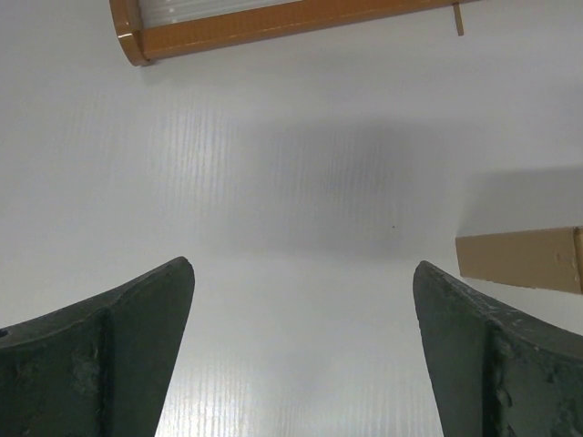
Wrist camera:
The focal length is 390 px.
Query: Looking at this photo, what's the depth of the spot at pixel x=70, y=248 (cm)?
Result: 30.1 centimetres
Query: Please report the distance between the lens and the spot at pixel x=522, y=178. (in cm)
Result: 30.5 centimetres
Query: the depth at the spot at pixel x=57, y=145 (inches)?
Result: 12.3 inches
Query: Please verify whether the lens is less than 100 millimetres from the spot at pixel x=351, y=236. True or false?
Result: False
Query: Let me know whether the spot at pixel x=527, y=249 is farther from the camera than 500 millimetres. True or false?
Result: False
